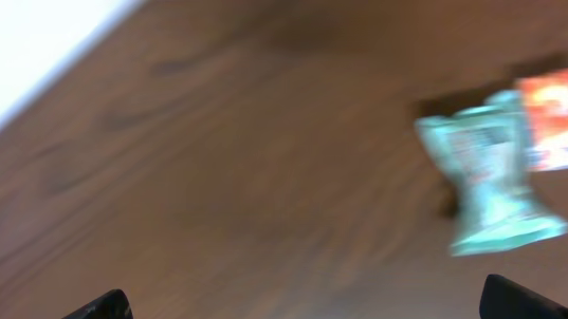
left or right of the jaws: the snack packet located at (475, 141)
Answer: Right
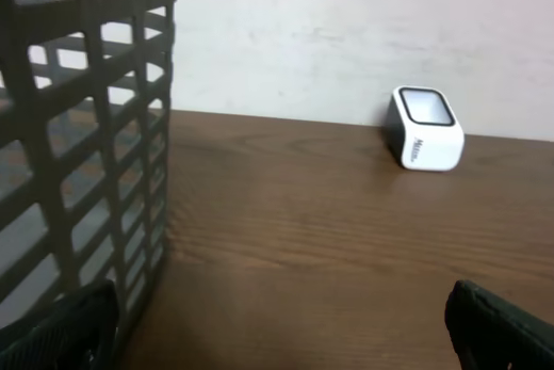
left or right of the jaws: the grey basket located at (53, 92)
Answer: Left
